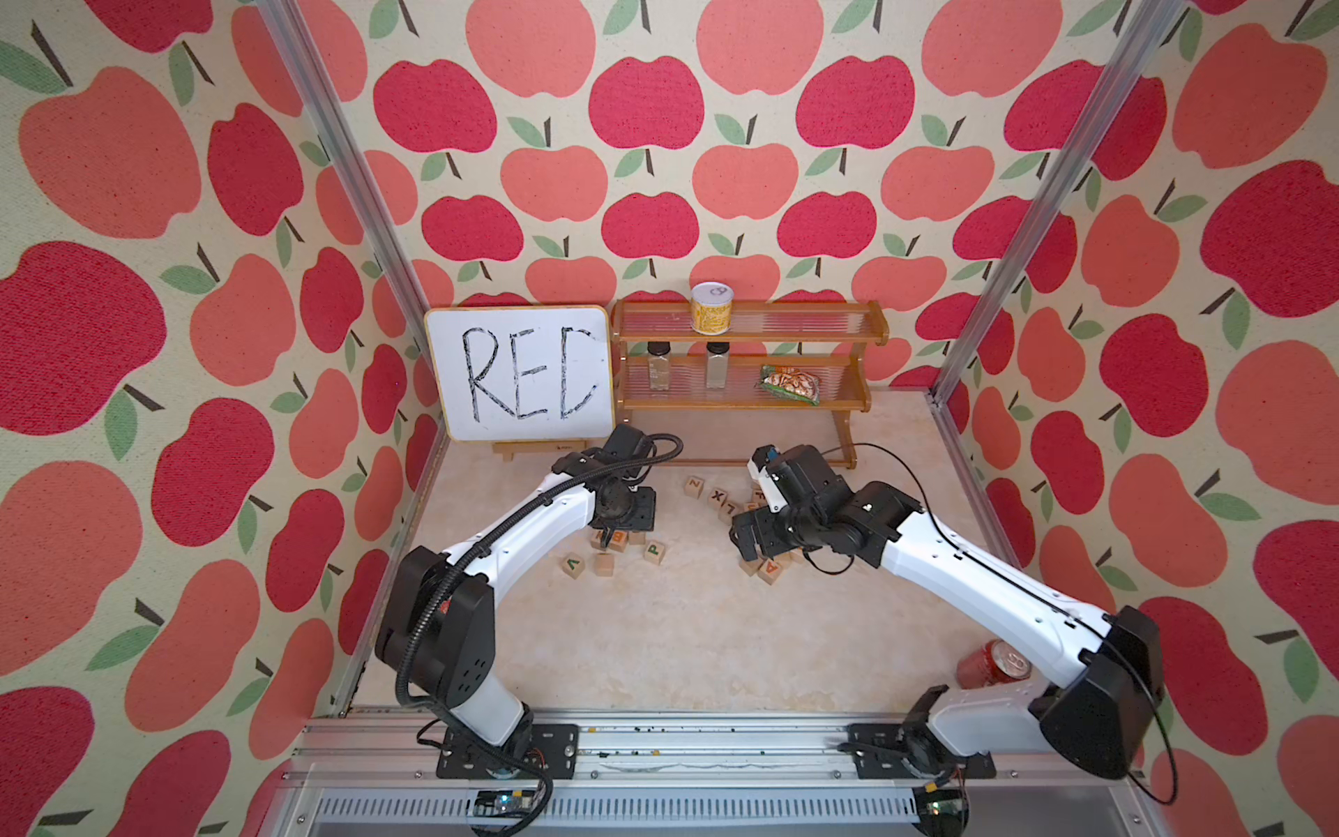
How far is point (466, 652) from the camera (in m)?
0.44
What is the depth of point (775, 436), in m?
1.15
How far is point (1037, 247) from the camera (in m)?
0.95
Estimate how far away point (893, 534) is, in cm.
51.8
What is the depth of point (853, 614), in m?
0.90
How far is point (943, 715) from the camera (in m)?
0.62
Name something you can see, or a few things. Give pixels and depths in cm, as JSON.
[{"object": "snack packet", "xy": [805, 384], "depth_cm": 95.3}, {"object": "yellow tin can", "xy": [712, 305], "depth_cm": 88.1}]
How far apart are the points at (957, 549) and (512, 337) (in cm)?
81.5
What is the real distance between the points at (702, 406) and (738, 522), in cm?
33.3
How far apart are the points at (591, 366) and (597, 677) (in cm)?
55.7
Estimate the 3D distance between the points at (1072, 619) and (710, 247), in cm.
82.0
